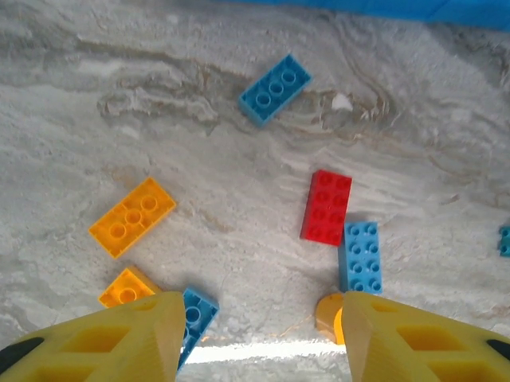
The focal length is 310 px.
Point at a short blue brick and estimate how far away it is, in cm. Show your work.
Position in the image: (360, 256)
Endpoints: (339, 259), (379, 257)
Apparent size = sqrt((379 - 339)**2 + (259 - 257)**2) = 40 px
Real size ~ 3.5 cm
Depth = focal length * real size / apparent size = 310 * 3.5 / 40 = 27.1 cm
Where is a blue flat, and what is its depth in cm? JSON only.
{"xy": [195, 314], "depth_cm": 24.7}
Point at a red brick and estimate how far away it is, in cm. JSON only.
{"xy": [327, 206], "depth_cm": 27.4}
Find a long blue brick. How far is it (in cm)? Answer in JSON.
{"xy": [275, 87], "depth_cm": 27.8}
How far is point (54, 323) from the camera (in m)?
0.249
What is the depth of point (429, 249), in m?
0.304
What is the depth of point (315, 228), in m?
0.270
